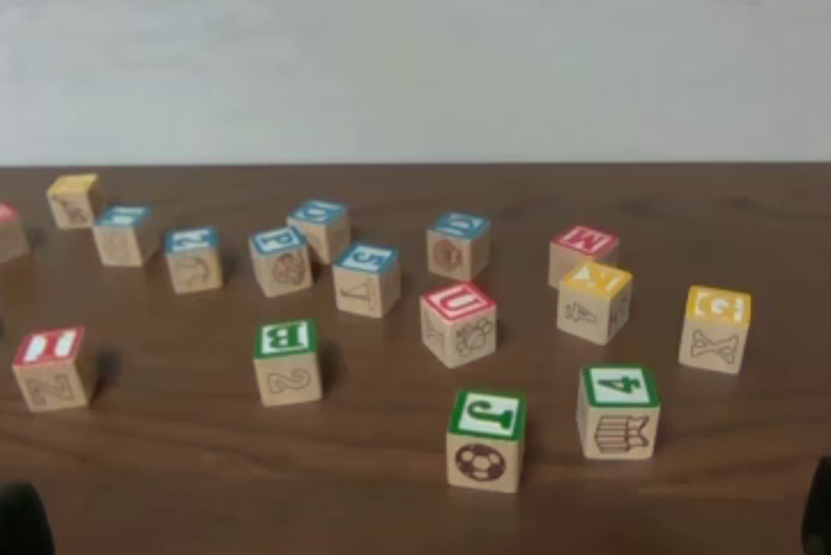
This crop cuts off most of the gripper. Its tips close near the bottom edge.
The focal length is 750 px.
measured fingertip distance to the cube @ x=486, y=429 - 0.219 m
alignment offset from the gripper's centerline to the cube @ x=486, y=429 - 0.031 m to the right, 0.118 m down
